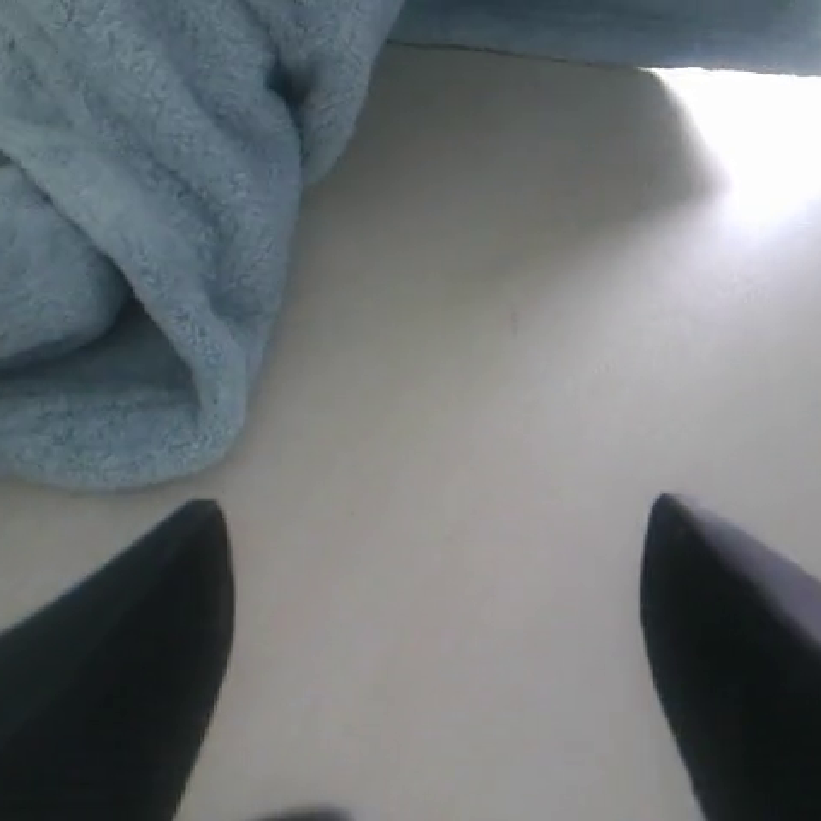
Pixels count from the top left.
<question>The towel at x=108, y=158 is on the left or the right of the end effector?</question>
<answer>Left for the towel.</answer>
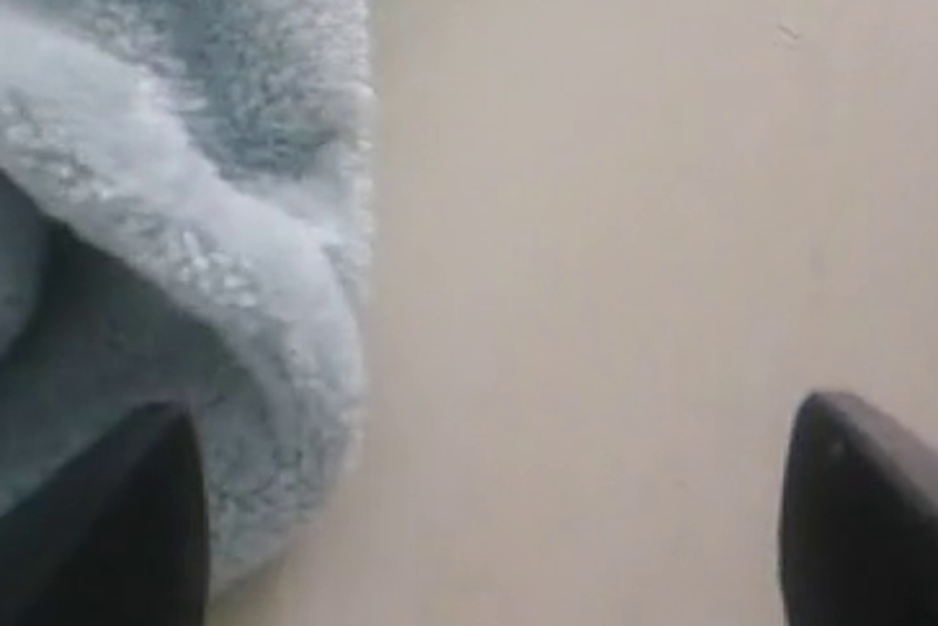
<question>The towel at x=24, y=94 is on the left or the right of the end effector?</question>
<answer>Left for the towel.</answer>
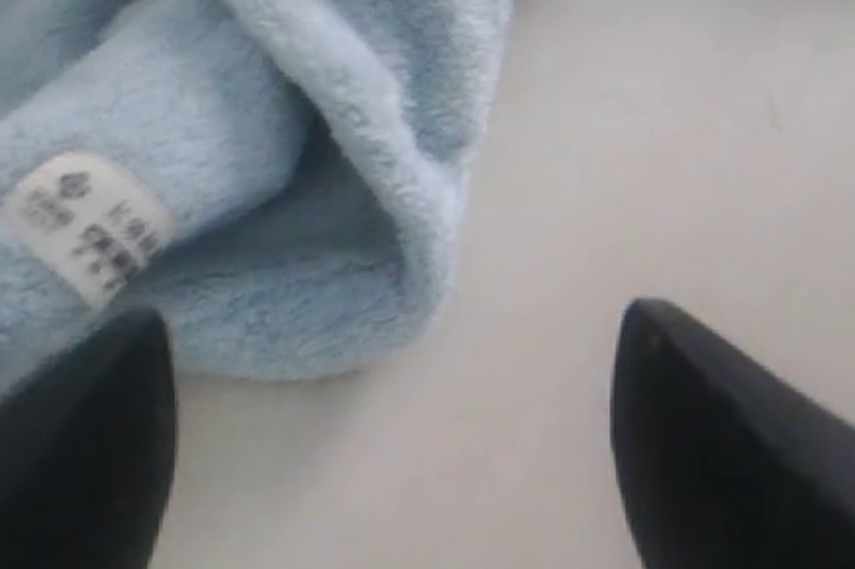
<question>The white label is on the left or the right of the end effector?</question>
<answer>Left for the white label.</answer>
